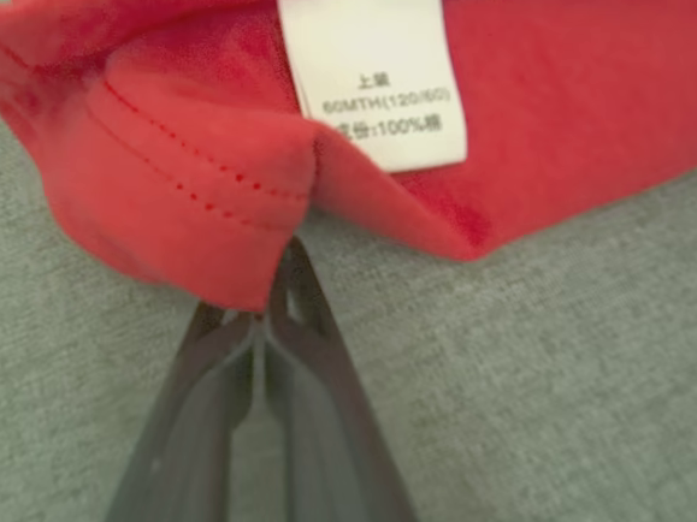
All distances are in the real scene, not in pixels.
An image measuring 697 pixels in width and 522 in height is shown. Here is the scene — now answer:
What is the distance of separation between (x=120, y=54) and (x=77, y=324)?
4.6cm

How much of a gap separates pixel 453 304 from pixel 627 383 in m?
0.027

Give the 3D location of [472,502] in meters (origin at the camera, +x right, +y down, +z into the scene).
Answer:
(0.017, 0.034, 0.093)

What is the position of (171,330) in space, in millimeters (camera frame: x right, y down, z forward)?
(-29, 12, 97)

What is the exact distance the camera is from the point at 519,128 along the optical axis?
0.104m

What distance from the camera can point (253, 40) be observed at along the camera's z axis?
0.095m

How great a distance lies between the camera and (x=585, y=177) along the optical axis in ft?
0.334

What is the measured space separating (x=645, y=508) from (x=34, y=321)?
0.098 meters

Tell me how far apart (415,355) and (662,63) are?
2.56 inches

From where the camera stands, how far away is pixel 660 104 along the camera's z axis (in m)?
0.104

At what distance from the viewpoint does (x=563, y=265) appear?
0.100 meters

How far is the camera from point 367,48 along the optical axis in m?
0.096

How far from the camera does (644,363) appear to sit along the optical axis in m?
0.097

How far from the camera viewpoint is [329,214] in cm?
10.1

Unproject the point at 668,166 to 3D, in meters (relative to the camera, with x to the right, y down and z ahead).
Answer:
(0.052, -0.016, 0.103)

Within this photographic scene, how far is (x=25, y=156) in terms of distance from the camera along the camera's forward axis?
10.5 cm

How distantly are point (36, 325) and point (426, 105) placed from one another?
76 mm
